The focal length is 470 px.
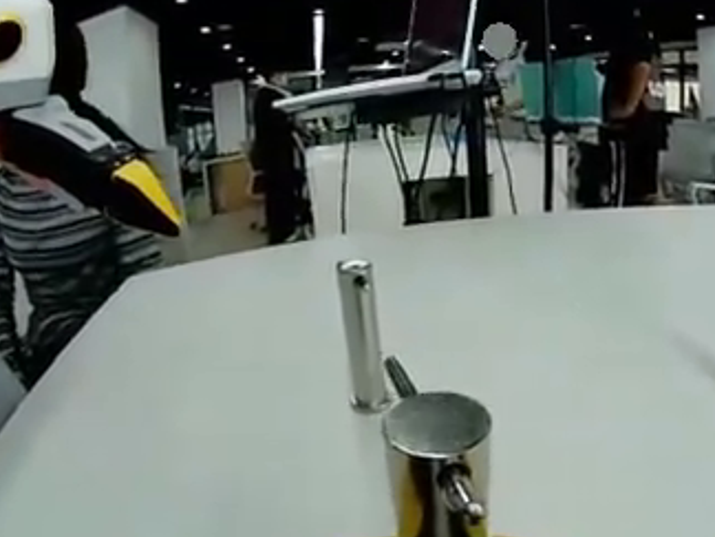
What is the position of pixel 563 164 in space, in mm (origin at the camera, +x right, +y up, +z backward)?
(915, 497, -1948)

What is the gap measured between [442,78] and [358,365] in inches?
18.01

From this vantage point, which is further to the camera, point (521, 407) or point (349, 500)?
point (521, 407)

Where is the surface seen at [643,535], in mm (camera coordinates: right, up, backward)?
(85, -79, -104)

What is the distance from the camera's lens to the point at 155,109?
15.418 feet

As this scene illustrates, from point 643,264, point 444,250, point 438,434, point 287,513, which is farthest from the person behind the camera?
point 444,250

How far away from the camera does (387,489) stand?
0.482ft

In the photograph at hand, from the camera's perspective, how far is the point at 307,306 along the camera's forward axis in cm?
32.6

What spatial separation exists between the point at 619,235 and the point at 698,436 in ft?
1.097

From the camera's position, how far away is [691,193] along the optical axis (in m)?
1.871

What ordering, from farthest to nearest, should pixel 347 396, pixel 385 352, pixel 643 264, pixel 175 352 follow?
pixel 643 264 → pixel 175 352 → pixel 385 352 → pixel 347 396

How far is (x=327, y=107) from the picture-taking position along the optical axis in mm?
548

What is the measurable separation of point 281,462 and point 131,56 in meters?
5.012

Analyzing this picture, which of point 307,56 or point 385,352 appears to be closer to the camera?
point 385,352

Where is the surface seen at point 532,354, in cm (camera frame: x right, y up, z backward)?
(8.9, -4.3, -22.2)

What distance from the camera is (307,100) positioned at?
53.9 cm

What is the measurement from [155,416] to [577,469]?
0.191m

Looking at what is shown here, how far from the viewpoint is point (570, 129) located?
1642mm

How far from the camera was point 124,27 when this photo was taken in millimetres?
3732

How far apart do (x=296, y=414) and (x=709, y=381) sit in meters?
0.196

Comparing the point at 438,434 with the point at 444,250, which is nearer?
the point at 438,434

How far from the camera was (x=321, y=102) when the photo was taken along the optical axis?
0.543 m

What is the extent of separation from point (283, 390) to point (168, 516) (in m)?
0.089
